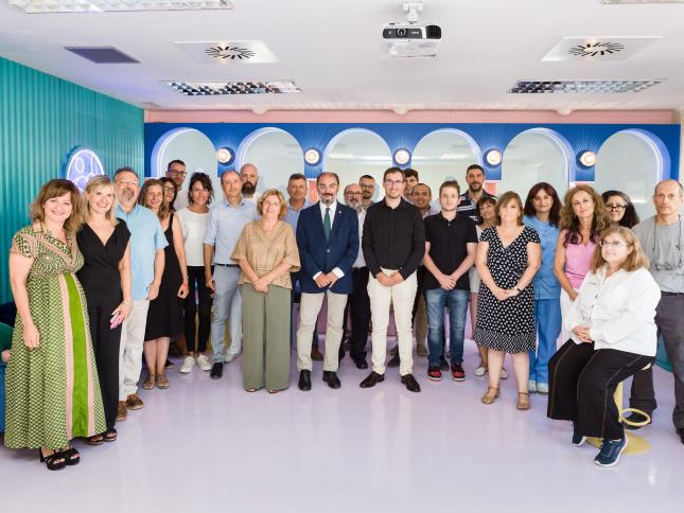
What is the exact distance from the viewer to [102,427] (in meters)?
3.54

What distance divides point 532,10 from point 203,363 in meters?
4.16

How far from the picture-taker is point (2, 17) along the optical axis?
422 centimetres

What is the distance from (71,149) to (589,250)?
5.69m

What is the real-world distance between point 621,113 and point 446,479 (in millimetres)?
7160

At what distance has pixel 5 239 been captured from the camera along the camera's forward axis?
539 centimetres

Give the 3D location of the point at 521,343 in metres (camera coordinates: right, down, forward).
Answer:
(1.39, 0.68, 4.21)

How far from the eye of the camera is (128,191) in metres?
4.09

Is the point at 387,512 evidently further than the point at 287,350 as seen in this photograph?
No

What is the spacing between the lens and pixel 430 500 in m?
2.98

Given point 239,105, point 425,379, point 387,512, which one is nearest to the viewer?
point 387,512

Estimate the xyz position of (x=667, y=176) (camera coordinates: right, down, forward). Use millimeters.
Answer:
(4994, -1228, 8303)

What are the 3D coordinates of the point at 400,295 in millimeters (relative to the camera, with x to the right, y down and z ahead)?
(501, 332, 4696)

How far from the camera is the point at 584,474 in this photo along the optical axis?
326 cm

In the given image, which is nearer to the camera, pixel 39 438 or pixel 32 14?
pixel 39 438

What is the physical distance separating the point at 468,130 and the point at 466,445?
5903 mm

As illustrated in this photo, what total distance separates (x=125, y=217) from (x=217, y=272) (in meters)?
1.24

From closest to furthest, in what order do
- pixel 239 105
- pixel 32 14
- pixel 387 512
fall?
pixel 387 512 → pixel 32 14 → pixel 239 105

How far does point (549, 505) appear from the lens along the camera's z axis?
292 cm

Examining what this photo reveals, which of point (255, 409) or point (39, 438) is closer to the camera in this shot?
point (39, 438)

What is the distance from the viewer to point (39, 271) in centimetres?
323

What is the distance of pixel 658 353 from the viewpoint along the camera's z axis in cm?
546

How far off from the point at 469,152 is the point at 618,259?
12.7 m
